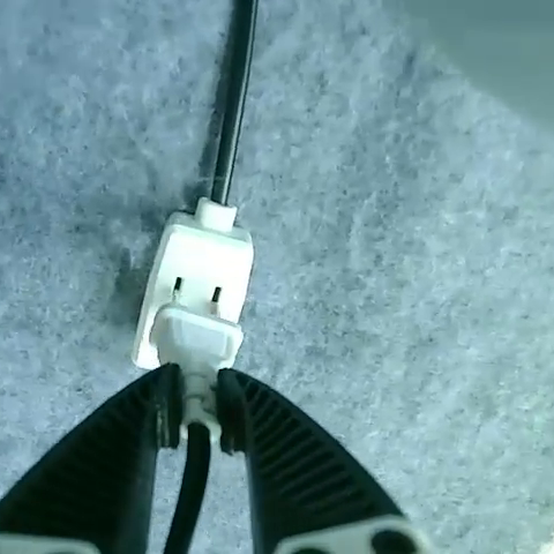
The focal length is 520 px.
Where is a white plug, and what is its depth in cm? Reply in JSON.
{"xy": [206, 254], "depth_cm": 15.4}
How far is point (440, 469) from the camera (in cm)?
21.4
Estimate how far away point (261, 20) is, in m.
0.142
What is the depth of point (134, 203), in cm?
16.2
